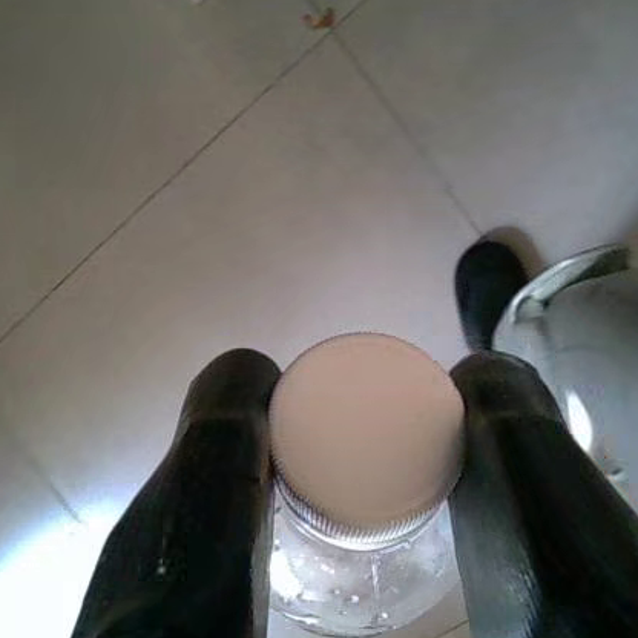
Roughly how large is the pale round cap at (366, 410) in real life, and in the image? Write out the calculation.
Actual size ~ 2.8 cm
Endpoints: (366, 335), (366, 539)
Size in pixels = 539 - 335 = 204 px
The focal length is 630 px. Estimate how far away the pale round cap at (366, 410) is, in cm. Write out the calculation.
Distance from the camera = focal length * actual size / size in pixels = 630 * 2.8 / 204 = 8.6 cm
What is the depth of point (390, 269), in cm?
62.6
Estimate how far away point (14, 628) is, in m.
0.826
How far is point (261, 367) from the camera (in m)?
0.090
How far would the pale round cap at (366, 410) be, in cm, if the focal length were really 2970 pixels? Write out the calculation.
Distance from the camera = focal length * actual size / size in pixels = 2970 * 2.8 / 204 = 40.8 cm
